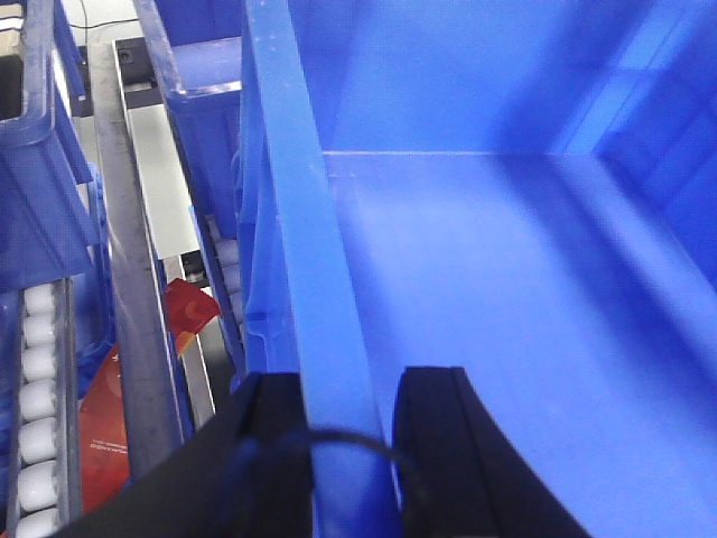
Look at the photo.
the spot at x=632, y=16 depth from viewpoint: 34 centimetres
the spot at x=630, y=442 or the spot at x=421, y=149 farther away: the spot at x=421, y=149
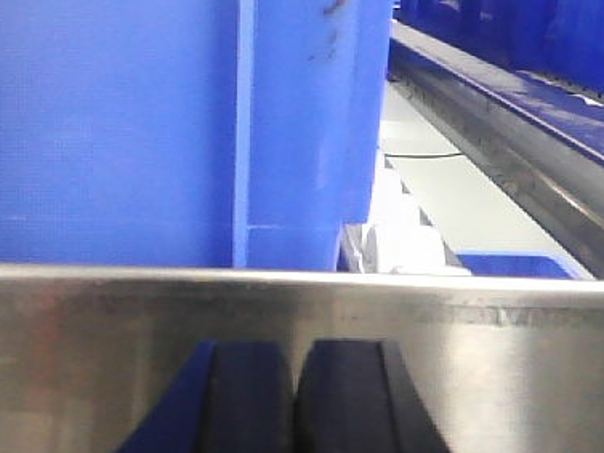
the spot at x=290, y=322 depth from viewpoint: 19 centimetres
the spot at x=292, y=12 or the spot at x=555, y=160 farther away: the spot at x=555, y=160
